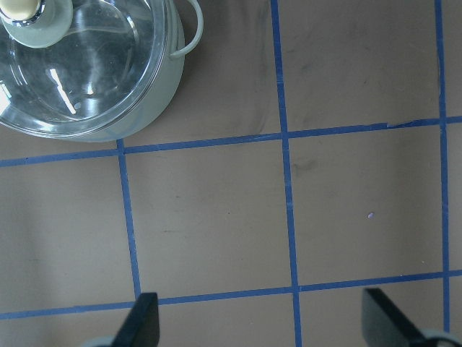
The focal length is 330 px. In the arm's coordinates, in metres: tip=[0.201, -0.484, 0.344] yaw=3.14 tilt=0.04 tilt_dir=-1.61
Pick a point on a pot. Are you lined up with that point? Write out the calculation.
Pot: pixel (92, 68)
Spot straight below the gripper: (241, 200)
Offset right in the image ~ -0.190 m
Offset up in the image ~ 0.183 m
Image right, in the arm's axes = (cos(yaw), sin(yaw)) = (cos(3.14), sin(3.14)) = (-1.000, 0.002)
Image up, in the arm's axes = (-sin(yaw), cos(yaw)) = (-0.002, -1.000)
Move = offset right * image right + offset up * image up = -0.190 * (-1.000, 0.002) + 0.183 * (-0.002, -1.000) = (0.190, -0.183) m
Goal = tip + move = (0.201, -0.484) + (0.190, -0.183) = (0.391, -0.667) m
Length of the move = sqrt(0.190**2 + (-0.183)**2) = 0.264 m
Lined up (within 0.02 m)? 0.264 >= 0.02, so no
